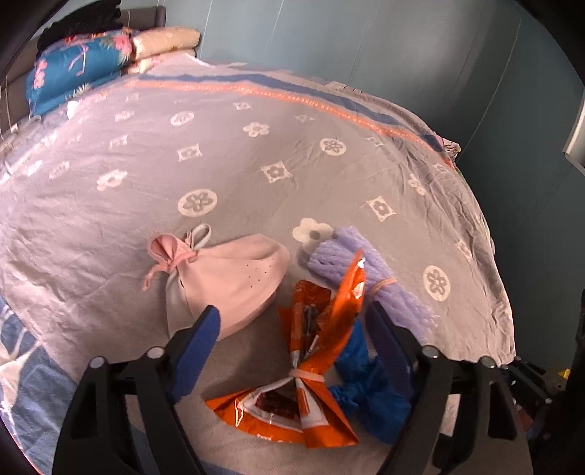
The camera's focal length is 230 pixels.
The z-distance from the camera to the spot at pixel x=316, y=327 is 13.2 centimetres.
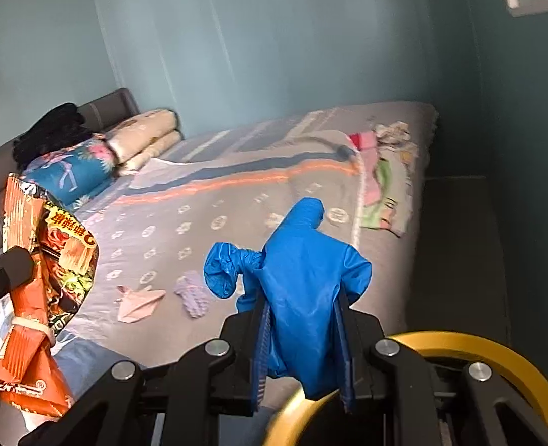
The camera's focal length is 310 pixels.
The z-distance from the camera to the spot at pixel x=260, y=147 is 140.9 centimetres.
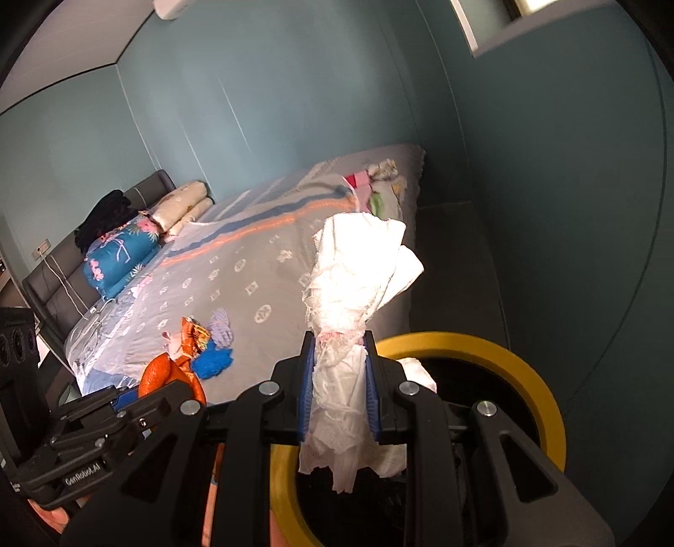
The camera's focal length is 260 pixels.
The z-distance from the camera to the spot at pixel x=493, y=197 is 86.1 centimetres.
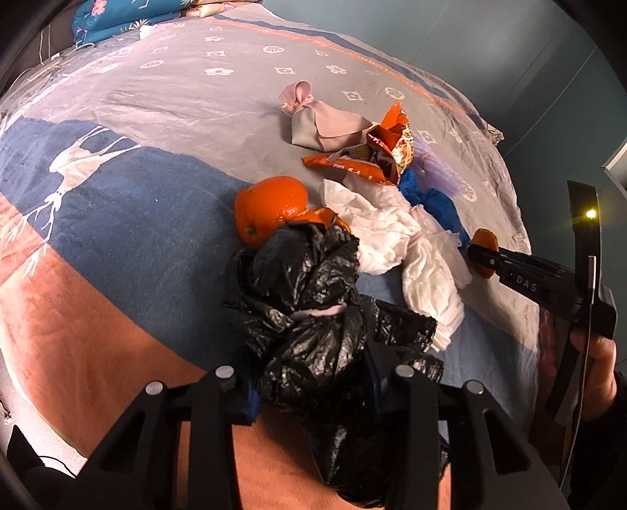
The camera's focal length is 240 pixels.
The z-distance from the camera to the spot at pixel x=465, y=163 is 35.8 centimetres.
